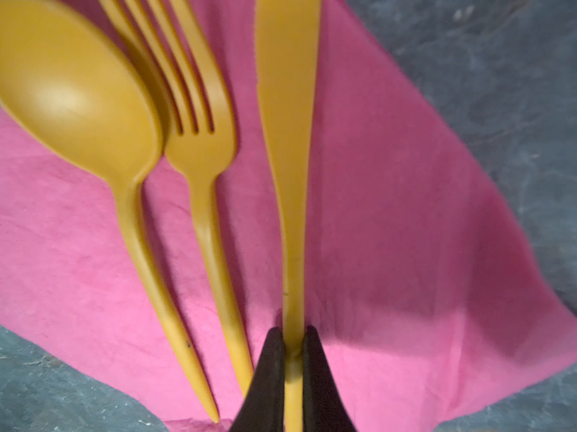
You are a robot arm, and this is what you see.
Query: Depth check: is point (512, 88) in front of point (328, 342) from the camera's point of view?
Result: Yes.
Query: i need the depth for point (515, 388)
Round it.
Result: 9 cm from the camera.
Query: Tell me the distance between the camera and point (253, 126). Round it.
Result: It's roughly 7 cm from the lens.
Query: Which is closer to where the photo was taken from, point (176, 139) or point (18, 270)?
Result: Point (176, 139), I think.
Query: Point (403, 28) closer than 2 cm to the lens?
Result: No.
Query: If you measured straight from point (515, 388) to point (328, 342) with a ruler, what would you get? Round it.
Result: roughly 7 cm
Query: What's the as-the-crow-flies distance from point (512, 88) to point (403, 28)? Round it.
Result: 3 cm or so.
Query: Next, the distance between point (18, 270) and point (176, 139). Round it.
Result: It's about 11 cm.
